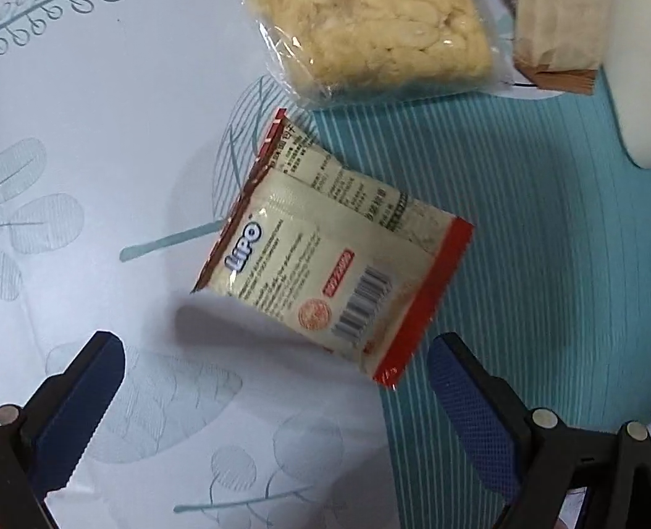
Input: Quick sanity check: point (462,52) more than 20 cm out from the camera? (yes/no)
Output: No.
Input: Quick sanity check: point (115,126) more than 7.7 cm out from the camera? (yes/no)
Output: Yes.
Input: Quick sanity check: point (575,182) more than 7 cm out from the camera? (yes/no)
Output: Yes.
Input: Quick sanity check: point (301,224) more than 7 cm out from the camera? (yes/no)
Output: Yes.
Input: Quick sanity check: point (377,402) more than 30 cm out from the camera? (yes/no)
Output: No.
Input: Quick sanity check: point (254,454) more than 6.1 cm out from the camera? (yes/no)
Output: Yes.
